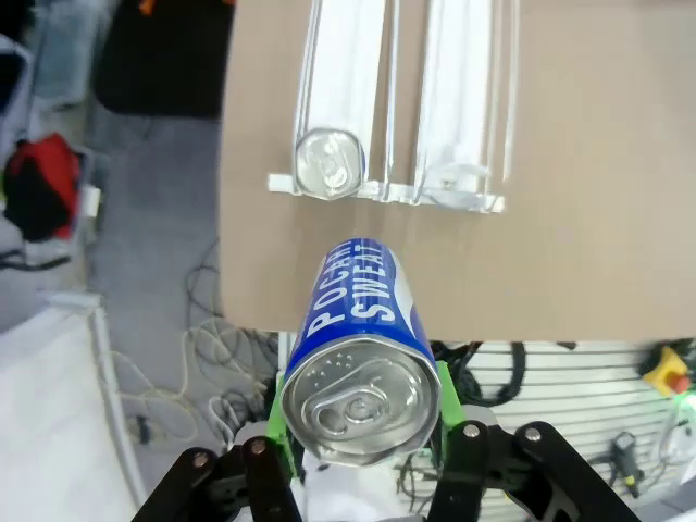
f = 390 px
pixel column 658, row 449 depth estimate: 668 mm
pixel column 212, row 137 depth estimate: 1266 mm
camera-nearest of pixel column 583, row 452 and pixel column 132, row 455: pixel column 583, row 452
